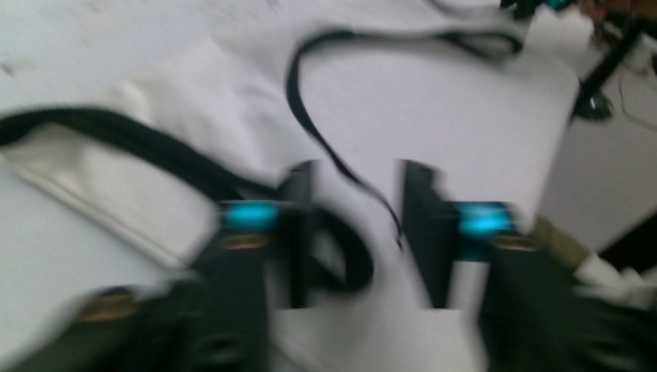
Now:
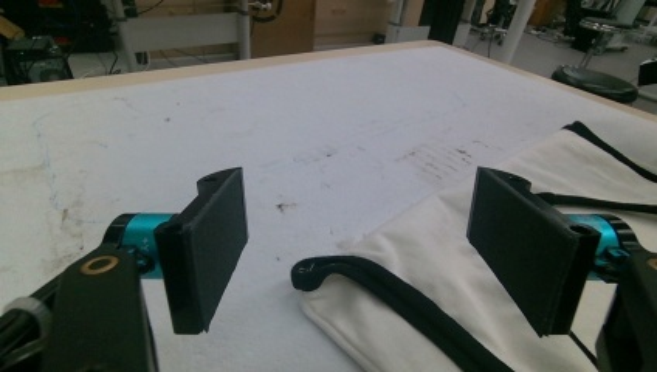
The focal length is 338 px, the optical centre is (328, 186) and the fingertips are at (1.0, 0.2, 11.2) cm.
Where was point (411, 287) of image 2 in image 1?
[142, 125]
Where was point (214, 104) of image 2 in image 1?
out of view
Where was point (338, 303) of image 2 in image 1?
[63, 158]
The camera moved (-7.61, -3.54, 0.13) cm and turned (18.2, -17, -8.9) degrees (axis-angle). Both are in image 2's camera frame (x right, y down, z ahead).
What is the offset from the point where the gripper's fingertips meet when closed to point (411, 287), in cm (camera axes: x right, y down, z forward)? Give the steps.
In image 1: (142, 125)
Lens distortion: small
Corrected for the turn = (142, 125) rotated by (-18.2, 17, 8.9) degrees = (261, 217)
Parallax in x = 261 - 411 = -150 px
Pixels from centre = 261 - 328 = -67 px
Depth = (focal length * move right - pixels from centre * move ahead) / parallax = (338 * (-7.61) - (-67) * 0.13) / (-150) = (-2572.18 - (-8.71)) / (-150) = -2563.47 / (-150) = 17.1 cm
Right of the camera = (x - centre x) * depth / focal length = (411 - 328) * 17.1 / 338 = 4.2 cm
Down from the camera = (y - centre y) * depth / focal length = (287 - 186) * 17.1 / 338 = 5.1 cm
From the fingertips = (right, down, depth) - fingertips = (4.2, 5.1, 17.1) - (1.0, 0.2, 11.2) = (3.2, 4.9, 5.9) cm
Between the fingers? no
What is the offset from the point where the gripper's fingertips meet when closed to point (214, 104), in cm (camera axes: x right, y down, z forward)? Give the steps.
In image 1: out of view, so can't triangulate
Depth by eye: about 33.6 cm
Right of the camera = (x - centre x) * depth / focal length = (214 - 328) * 33.6 / 338 = -11.3 cm
Down from the camera = (y - centre y) * depth / focal length = (104 - 186) * 33.6 / 338 = -8.2 cm
From the fingertips = (right, down, depth) - fingertips = (-11.3, -8.2, 33.6) - (1.0, 0.2, 11.2) = (-12.3, -8.4, 22.4) cm
Between the fingers? no
